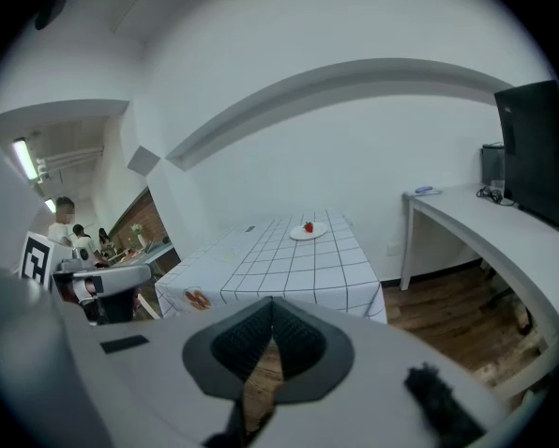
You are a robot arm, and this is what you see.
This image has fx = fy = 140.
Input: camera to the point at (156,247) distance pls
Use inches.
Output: 47.7 in
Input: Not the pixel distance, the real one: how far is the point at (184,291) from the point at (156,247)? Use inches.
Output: 50.5 in
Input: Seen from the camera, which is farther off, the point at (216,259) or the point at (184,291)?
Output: The point at (216,259)
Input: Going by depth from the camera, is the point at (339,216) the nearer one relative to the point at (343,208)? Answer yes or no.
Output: Yes
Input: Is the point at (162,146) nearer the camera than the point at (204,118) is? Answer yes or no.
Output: No
